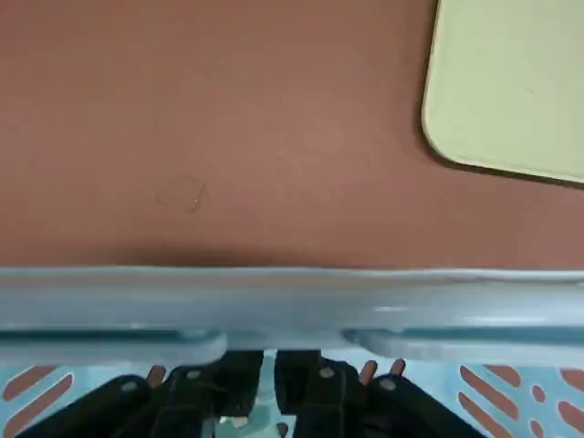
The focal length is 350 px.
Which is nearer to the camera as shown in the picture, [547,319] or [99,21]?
[547,319]

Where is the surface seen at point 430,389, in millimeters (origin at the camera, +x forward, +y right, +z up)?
(265, 102, -126)

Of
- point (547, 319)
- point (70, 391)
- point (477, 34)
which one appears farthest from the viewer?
point (477, 34)

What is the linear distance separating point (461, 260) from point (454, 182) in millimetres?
58

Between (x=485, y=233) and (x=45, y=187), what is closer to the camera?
(x=45, y=187)

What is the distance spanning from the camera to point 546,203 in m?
0.266

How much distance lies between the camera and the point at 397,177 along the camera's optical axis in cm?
25.4

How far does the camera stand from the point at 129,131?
23.7 cm

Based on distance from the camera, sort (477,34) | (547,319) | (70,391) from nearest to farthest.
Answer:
(547,319), (70,391), (477,34)

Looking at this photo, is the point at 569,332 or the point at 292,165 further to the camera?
the point at 292,165

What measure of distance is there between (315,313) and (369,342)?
0.057 feet

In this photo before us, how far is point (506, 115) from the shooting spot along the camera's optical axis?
0.257 meters

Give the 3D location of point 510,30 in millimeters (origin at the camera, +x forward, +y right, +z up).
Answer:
(253, 156, 139)

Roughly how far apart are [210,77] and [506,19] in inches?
8.51

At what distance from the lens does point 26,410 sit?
0.614 ft

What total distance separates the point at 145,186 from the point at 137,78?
0.072 meters

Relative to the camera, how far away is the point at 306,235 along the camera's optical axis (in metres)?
0.252

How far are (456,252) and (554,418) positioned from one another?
0.116 meters

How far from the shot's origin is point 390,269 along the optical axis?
0.849 feet

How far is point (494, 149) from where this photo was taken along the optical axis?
0.257 meters

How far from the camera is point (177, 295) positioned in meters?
0.074

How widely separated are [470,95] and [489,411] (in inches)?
8.37

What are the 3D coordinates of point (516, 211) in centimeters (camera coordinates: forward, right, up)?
(26.4, 16.7, 0.9)
